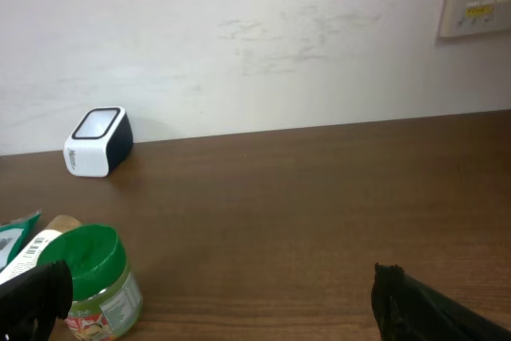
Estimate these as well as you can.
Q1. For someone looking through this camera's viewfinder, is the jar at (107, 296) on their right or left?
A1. Left

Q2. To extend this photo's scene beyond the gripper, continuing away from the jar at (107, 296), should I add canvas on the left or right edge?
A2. Right

